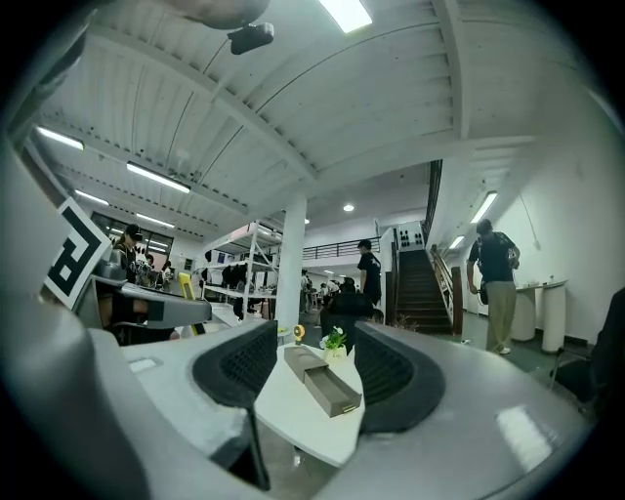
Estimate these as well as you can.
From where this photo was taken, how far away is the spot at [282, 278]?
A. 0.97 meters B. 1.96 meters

B

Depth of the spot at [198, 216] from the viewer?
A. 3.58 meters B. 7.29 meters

A

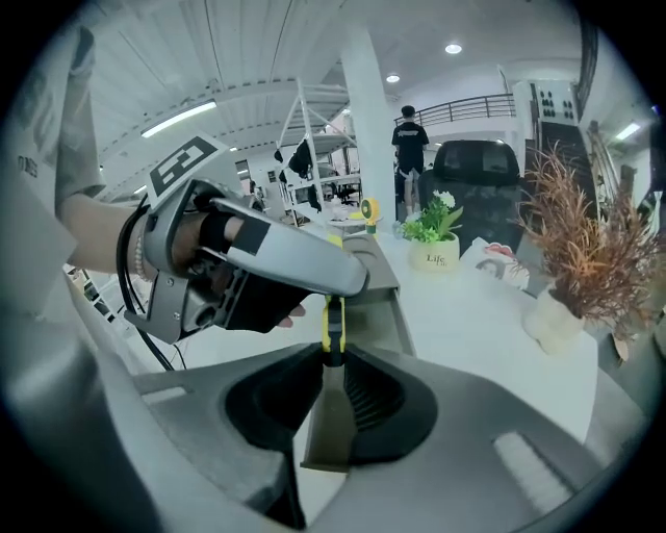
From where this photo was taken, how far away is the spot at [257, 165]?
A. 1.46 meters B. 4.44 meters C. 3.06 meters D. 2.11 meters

B

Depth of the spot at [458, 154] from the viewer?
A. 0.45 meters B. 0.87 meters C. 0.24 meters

A

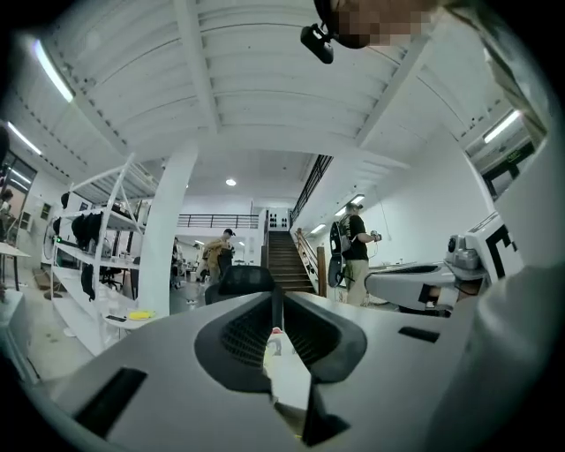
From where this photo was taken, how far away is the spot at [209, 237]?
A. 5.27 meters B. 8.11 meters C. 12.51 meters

A

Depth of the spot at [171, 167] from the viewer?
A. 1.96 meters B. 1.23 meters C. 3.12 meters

B

